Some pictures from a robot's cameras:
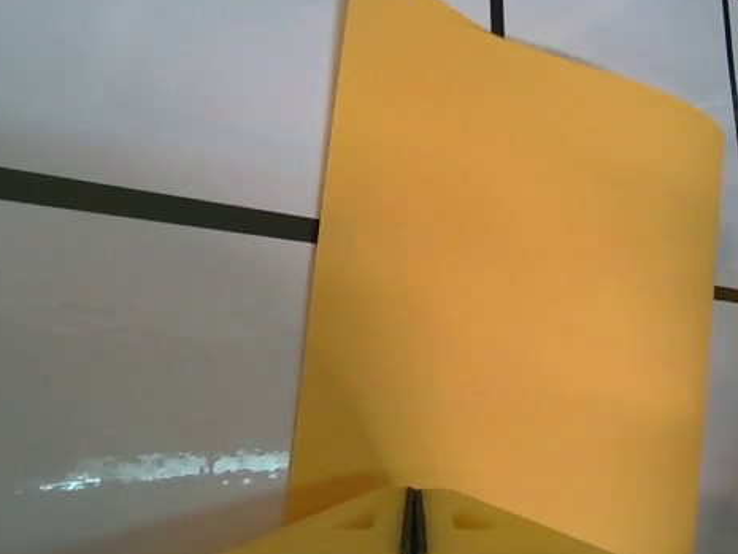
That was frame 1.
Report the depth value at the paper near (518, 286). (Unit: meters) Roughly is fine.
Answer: About 0.12 metres
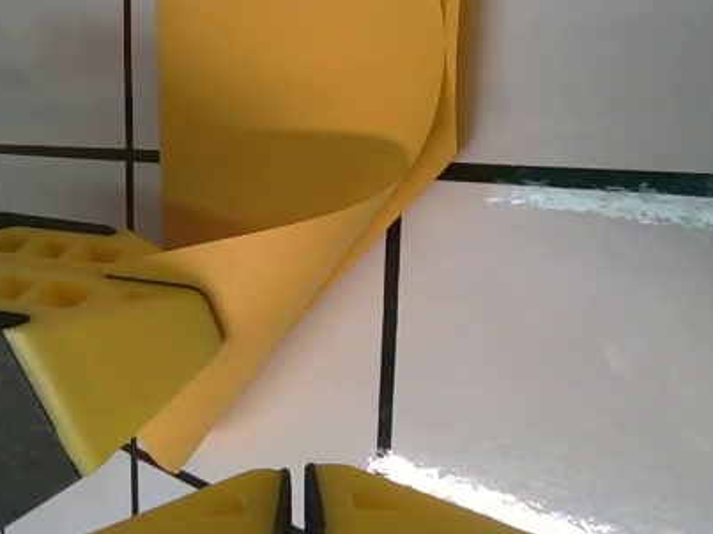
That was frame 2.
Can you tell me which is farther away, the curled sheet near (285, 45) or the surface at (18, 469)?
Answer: The curled sheet near (285, 45)
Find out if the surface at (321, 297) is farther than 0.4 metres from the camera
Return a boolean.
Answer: False
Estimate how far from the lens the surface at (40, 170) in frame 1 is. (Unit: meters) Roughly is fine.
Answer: About 0.08 metres
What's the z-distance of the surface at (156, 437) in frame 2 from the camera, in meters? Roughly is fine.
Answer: About 0.17 metres
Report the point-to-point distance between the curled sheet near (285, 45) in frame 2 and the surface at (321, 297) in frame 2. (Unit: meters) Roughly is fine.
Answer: About 0.06 metres
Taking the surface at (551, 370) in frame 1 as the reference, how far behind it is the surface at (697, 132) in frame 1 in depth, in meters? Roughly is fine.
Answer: About 0.04 metres
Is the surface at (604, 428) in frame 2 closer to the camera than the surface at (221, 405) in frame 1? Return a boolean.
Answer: False
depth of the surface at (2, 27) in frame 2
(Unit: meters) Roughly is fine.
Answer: About 0.25 metres
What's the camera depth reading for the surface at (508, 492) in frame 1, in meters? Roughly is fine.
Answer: About 0.11 metres
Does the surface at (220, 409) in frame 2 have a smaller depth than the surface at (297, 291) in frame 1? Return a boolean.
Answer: False
